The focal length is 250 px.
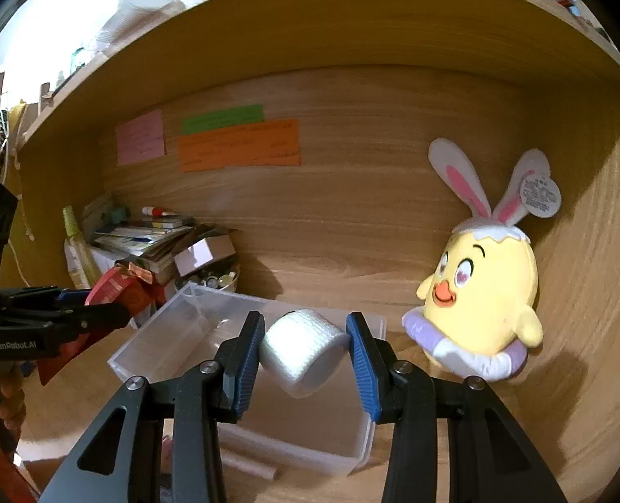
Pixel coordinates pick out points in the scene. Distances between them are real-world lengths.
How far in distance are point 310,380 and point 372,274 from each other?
0.291m

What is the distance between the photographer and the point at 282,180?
34.3 centimetres

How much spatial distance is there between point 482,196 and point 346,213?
0.599 feet

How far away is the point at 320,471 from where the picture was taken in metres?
0.164

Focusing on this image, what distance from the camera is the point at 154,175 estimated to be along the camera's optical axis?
38.3 centimetres

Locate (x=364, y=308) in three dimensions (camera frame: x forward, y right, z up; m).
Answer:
(0.398, 0.090, -0.092)

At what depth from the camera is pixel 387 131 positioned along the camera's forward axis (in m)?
0.281

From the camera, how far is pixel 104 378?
0.232 metres

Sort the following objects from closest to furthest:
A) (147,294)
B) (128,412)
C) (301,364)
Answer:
(128,412)
(301,364)
(147,294)

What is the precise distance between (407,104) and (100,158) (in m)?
0.602

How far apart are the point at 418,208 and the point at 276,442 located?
30.9 centimetres

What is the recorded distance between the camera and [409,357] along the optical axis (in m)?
0.285

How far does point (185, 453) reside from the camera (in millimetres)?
37

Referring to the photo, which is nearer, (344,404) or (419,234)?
(344,404)

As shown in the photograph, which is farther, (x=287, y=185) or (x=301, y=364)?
(x=287, y=185)

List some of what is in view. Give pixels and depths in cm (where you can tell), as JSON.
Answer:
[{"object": "bench", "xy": [316, 488]}, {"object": "open box", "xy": [143, 346], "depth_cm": 22.7}, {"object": "plush chick", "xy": [483, 296], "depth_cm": 19.5}, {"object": "white roll", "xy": [302, 351], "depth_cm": 9.3}]

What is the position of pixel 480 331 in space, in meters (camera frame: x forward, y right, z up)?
(0.193, 0.163, -0.075)

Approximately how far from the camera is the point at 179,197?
39.2cm
